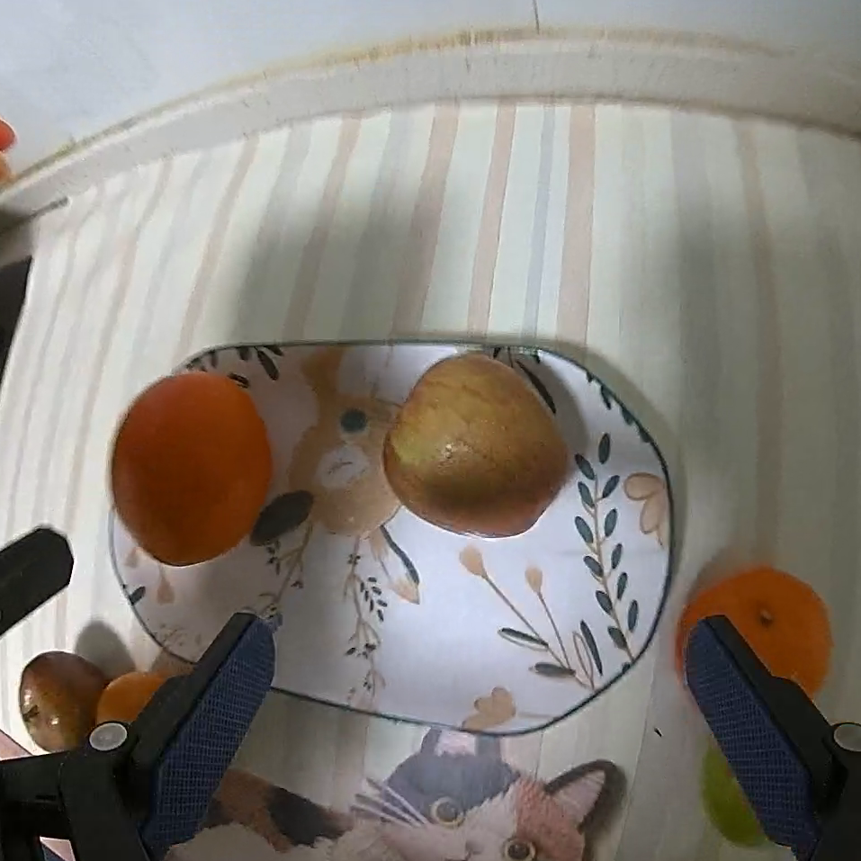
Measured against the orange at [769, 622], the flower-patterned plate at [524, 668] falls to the left in the image.
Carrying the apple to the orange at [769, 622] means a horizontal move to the right in the frame.
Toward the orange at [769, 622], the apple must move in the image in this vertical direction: down.
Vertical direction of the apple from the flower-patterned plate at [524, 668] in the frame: up
